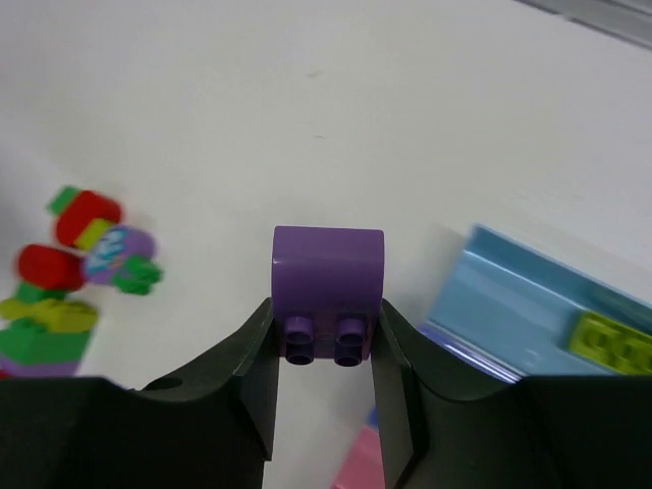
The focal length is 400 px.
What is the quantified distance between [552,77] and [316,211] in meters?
0.237

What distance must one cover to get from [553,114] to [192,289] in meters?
0.360

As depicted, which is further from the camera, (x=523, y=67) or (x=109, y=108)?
(x=109, y=108)

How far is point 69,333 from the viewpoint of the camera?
1.208 ft

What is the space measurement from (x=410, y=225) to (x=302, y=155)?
124mm

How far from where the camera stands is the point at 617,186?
1.035 ft

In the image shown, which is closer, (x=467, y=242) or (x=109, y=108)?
(x=467, y=242)

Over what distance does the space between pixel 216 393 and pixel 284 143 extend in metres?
0.350

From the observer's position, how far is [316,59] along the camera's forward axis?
40.2 centimetres

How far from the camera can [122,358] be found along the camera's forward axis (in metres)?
0.382

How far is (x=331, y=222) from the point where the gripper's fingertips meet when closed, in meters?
0.219

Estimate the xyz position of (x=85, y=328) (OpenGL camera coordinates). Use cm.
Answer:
(-24.0, -7.6, -38.3)

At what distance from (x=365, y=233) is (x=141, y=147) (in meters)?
0.394

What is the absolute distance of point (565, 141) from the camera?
332 millimetres

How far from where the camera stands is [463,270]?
326 millimetres

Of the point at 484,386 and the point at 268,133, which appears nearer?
the point at 484,386

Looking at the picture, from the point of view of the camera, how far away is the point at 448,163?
1.149ft

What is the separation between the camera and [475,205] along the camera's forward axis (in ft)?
1.107

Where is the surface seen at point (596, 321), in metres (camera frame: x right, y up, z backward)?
(0.186, -0.051, -0.281)

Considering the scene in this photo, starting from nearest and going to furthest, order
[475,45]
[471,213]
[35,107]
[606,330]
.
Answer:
[606,330] → [471,213] → [475,45] → [35,107]

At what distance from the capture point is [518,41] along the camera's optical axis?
0.359 meters

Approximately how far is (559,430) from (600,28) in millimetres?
435

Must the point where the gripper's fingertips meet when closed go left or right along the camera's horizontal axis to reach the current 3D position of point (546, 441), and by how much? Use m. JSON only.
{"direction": "right", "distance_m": 0.023}

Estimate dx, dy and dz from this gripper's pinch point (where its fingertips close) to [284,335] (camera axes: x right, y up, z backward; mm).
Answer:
(-12, -4, 28)

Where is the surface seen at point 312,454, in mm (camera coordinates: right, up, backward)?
(-17, -168, -325)

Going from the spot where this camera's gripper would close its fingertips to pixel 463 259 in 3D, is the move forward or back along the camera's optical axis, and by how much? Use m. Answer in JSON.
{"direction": "forward", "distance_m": 0.178}

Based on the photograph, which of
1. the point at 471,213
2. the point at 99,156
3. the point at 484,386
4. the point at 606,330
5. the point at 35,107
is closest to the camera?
the point at 484,386
